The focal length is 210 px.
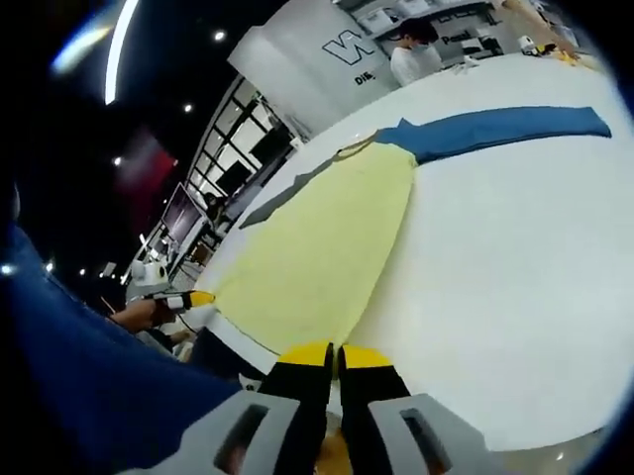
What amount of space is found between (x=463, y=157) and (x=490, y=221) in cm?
10.9

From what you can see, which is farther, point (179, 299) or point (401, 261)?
point (179, 299)

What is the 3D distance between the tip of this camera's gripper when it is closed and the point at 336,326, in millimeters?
33

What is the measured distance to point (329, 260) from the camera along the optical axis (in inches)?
8.83

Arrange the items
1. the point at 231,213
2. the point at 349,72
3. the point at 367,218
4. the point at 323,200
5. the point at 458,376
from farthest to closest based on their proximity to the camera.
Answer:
1. the point at 231,213
2. the point at 349,72
3. the point at 323,200
4. the point at 367,218
5. the point at 458,376

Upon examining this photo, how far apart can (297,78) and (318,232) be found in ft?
9.138

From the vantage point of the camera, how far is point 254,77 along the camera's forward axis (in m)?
2.046

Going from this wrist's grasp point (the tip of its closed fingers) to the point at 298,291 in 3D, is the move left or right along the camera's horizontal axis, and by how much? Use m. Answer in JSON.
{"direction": "left", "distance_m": 0.043}

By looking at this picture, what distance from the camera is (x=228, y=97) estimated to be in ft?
9.644

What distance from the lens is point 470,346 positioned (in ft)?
0.289

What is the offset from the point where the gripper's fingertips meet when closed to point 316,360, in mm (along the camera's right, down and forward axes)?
(-16, -5, -44)

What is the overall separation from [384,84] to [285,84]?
1.275 metres

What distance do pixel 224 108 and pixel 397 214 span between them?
4.625 metres

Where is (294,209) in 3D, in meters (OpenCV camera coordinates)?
(-0.065, -0.075, 0.402)

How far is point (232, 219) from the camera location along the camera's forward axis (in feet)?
10.009

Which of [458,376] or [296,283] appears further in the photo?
[296,283]

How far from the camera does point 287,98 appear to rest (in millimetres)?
2244

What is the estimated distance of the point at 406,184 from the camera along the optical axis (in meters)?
0.215

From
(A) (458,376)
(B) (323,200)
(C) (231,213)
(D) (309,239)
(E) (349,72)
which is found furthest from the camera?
(C) (231,213)

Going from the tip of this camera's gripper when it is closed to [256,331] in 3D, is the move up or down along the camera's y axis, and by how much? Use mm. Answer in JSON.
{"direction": "down", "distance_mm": 48}

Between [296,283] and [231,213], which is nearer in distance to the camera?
[296,283]

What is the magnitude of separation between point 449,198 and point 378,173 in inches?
4.96

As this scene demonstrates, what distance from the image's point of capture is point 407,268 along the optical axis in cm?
15.6

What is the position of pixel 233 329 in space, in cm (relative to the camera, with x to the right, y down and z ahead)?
(-14.6, 12.6, 28.4)

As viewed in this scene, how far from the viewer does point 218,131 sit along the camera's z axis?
144.84 inches

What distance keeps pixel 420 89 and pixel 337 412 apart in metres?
0.872

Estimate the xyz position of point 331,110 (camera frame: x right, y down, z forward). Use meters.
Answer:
(0.046, -1.782, 2.300)
